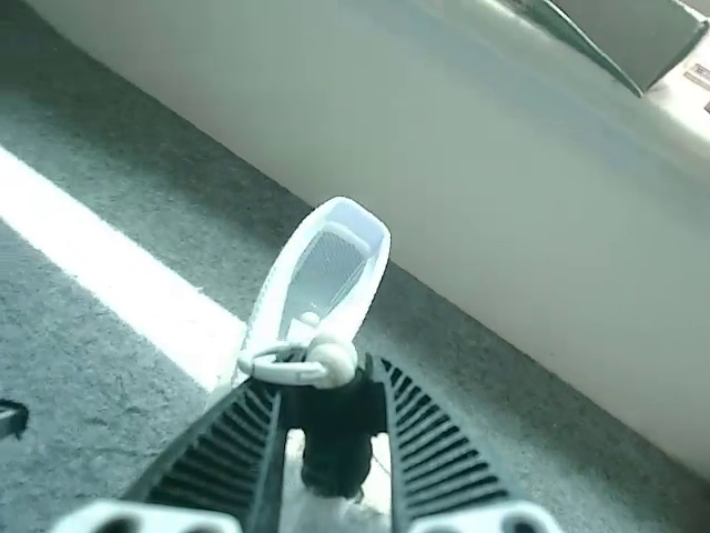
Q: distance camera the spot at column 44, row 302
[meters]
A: 0.369 m
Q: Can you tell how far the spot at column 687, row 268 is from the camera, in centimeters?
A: 41.2 cm
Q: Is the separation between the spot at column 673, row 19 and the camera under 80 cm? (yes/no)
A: yes
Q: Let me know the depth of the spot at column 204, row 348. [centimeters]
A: 39.3 cm
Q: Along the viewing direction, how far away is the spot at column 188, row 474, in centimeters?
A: 8.4 cm
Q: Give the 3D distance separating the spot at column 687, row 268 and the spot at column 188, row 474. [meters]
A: 0.441 m
